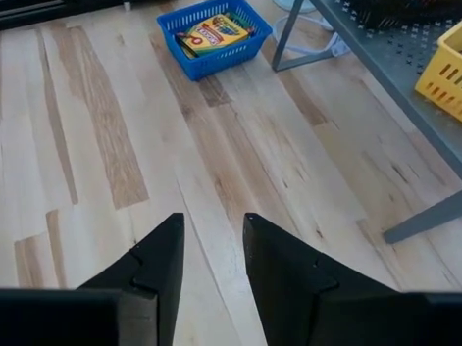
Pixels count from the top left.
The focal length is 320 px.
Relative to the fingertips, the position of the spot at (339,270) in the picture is lower.
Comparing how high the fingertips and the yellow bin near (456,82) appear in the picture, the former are lower.
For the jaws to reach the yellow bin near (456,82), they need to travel 22.6 centimetres right, 3.2 centimetres up and 18.9 centimetres forward.
